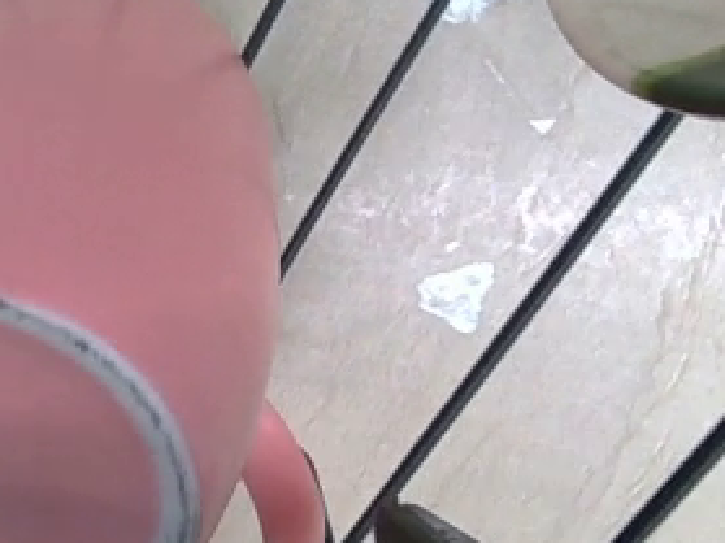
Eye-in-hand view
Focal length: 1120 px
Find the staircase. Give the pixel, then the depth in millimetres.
Not found
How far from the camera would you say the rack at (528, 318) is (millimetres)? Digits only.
271
